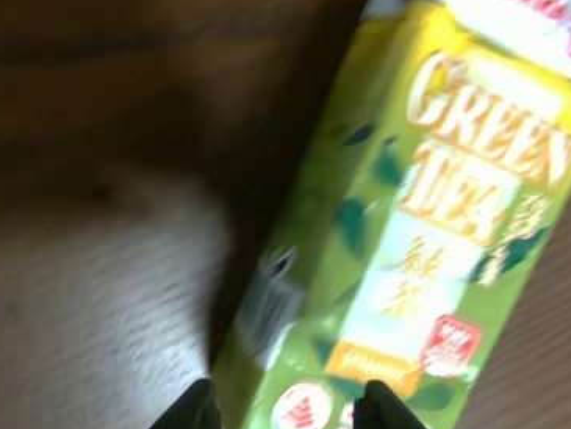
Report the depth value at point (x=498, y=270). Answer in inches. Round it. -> roughly 5 inches
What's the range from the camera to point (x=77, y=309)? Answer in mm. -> roughly 133 millimeters
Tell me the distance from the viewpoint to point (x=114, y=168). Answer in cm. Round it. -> roughly 13 centimeters
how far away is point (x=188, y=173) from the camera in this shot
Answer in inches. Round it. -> roughly 5 inches
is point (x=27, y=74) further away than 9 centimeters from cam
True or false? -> true
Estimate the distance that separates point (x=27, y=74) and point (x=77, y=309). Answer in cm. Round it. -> roughly 6 centimeters
